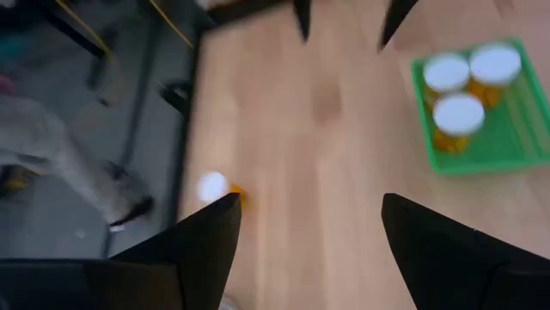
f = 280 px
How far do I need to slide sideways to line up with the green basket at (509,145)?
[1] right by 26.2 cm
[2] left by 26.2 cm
[1] right by 26.2 cm
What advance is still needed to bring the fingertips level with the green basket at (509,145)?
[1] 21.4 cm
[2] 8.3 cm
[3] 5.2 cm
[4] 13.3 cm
[1] 21.4 cm
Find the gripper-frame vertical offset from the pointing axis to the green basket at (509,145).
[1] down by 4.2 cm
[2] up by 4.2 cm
[1] down by 4.2 cm
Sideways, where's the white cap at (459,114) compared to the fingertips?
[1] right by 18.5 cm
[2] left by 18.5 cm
[1] right by 18.5 cm
